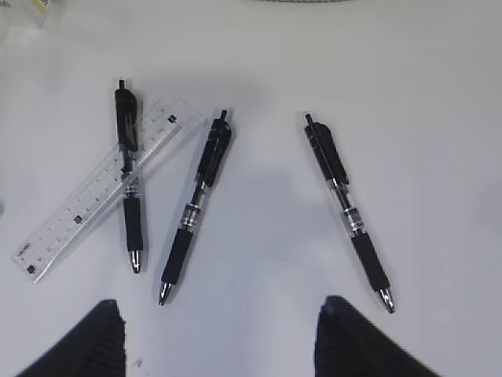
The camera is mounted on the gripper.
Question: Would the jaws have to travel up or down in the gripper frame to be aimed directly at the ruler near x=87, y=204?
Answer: The gripper should go down.

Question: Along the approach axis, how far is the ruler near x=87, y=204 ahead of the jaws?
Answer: 0.219 metres along the approach axis.

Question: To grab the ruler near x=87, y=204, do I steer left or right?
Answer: My answer: left.

